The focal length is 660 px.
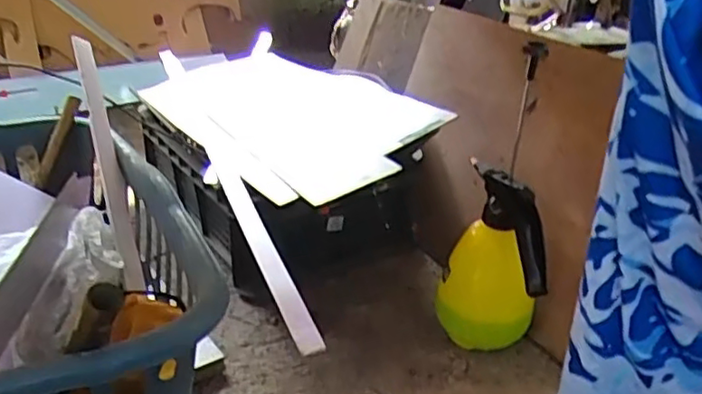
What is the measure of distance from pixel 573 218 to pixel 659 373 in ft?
2.016

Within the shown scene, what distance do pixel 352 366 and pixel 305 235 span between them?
0.941 ft

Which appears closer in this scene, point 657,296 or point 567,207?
point 657,296

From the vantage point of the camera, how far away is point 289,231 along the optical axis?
1132 millimetres

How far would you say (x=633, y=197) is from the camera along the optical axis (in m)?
0.329

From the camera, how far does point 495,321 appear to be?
0.937m

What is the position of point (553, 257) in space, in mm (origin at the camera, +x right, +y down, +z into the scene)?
(304, 92, 984)

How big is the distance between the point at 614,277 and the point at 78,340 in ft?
1.302

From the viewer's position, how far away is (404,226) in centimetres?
123.4

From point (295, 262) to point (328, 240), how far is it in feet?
0.233

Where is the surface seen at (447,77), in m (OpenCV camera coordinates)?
(0.169, -0.210, 1.150)

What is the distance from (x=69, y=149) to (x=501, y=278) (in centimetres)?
68.5

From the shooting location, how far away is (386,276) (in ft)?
3.917

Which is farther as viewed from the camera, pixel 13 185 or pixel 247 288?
pixel 247 288

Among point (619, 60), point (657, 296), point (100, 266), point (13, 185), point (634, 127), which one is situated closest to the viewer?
point (634, 127)

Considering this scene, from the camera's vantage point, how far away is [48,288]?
76.6 cm

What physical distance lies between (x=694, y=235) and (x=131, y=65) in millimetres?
2670

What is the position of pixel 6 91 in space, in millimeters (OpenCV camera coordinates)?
(-1134, -347, 2159)

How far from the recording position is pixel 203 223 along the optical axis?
1.150 m

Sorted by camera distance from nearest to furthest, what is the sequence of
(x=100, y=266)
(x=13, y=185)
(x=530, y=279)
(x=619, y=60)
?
(x=100, y=266), (x=530, y=279), (x=13, y=185), (x=619, y=60)

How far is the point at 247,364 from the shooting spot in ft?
3.103

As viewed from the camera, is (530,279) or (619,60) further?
(619,60)

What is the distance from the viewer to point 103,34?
2.500 m
